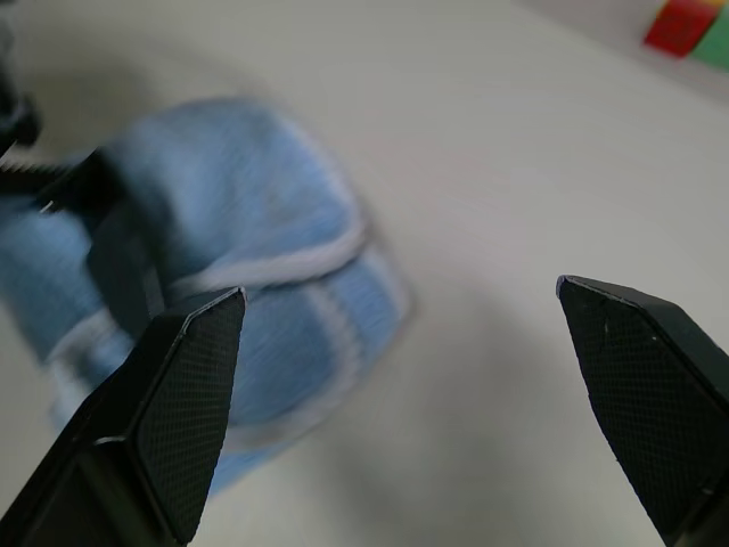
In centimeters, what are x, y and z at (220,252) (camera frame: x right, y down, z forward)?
(-5.4, -0.8, 17.3)

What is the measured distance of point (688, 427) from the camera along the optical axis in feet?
0.204

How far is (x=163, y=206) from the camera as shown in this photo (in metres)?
0.167

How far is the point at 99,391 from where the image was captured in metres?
0.062

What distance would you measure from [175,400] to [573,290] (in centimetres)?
8.0

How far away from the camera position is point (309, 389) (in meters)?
0.166

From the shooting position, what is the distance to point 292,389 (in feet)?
0.538

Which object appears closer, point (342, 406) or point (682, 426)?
point (682, 426)

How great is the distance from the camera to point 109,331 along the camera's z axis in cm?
16.4

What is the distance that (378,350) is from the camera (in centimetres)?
18.1

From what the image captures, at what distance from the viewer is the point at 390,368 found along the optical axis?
0.590ft

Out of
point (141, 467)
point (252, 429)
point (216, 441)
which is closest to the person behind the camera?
point (141, 467)

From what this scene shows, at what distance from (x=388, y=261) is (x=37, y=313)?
0.472 ft

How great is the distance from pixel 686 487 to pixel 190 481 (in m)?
0.072

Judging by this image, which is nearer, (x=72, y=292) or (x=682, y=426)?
(x=682, y=426)

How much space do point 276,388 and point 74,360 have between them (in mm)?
73

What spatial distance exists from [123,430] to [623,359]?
0.078m

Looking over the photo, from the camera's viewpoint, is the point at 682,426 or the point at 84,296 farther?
the point at 84,296

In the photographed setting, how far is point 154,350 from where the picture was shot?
67 mm

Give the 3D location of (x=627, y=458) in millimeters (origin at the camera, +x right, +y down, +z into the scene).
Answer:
(45, 32, 76)

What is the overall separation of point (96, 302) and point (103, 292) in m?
0.018

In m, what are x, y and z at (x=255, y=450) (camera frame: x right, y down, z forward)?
(-0.036, 0.061, 0.154)

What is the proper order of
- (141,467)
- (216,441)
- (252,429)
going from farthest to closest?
1. (252,429)
2. (216,441)
3. (141,467)
